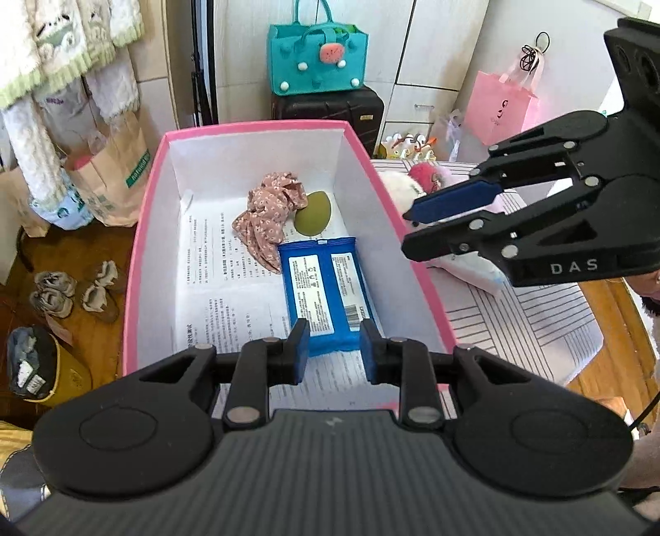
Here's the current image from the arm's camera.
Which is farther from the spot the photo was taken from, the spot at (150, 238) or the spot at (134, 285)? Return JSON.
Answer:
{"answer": "spot at (150, 238)"}
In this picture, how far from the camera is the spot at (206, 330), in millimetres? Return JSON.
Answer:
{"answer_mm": 253}
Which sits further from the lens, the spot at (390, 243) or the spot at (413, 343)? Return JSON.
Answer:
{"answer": "spot at (390, 243)"}
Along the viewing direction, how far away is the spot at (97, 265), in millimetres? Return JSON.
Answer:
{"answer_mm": 893}
